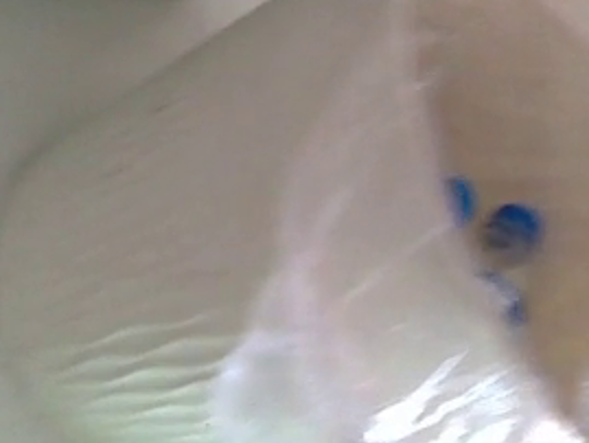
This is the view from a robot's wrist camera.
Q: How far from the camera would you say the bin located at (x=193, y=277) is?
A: 35.8 centimeters
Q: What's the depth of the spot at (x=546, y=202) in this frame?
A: 50.6 centimeters
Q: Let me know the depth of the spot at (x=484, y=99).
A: 51.0 centimeters
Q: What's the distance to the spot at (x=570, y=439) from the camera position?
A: 30.2 centimeters
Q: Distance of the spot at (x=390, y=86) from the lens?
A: 27.9 centimeters
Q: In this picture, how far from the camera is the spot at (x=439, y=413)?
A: 29.5 centimeters
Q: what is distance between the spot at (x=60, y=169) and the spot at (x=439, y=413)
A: 25.1 centimeters
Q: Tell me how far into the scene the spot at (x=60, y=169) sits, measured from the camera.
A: 45.5 centimeters
